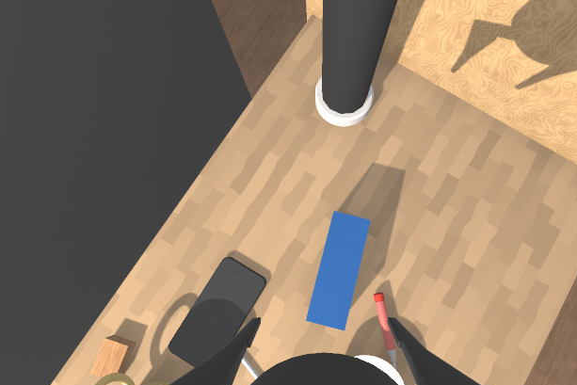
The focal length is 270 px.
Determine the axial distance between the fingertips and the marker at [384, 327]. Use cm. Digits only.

18.4

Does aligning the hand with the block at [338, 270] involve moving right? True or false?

true

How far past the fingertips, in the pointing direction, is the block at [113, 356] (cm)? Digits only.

16.4

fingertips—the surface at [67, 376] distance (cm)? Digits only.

43.0

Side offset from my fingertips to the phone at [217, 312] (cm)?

14.9 left

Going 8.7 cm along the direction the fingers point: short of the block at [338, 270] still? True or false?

true

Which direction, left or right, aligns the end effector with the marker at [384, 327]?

right

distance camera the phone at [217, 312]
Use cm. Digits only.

38.4

